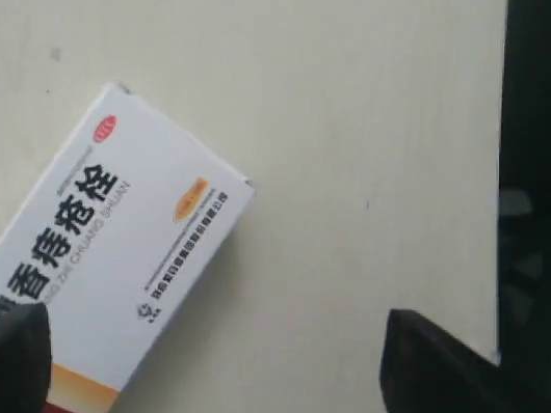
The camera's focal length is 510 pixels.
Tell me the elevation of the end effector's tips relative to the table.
about 3.1 inches
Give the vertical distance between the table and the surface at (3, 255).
about 1.2 inches
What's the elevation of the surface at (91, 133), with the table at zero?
about 1.2 inches
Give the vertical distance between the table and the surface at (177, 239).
about 1.2 inches
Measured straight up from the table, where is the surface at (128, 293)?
about 1.2 inches
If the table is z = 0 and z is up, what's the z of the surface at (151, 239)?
about 1.2 inches
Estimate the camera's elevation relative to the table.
about 7.2 inches
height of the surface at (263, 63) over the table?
about 0.0 inches
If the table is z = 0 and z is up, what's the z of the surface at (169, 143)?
about 1.2 inches
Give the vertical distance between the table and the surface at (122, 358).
about 1.2 inches
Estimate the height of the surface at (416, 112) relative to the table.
about 0.0 inches
